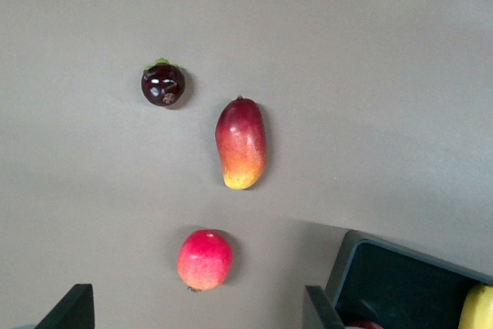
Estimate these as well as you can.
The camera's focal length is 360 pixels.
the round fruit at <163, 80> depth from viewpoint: 48 centimetres
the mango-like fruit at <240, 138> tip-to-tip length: 12 centimetres
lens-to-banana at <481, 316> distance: 43 centimetres
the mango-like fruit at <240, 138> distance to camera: 46 centimetres
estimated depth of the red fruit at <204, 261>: 46 centimetres
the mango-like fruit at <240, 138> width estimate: 7 centimetres
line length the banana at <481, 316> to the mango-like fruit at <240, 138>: 36 centimetres
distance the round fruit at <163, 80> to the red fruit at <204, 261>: 25 centimetres
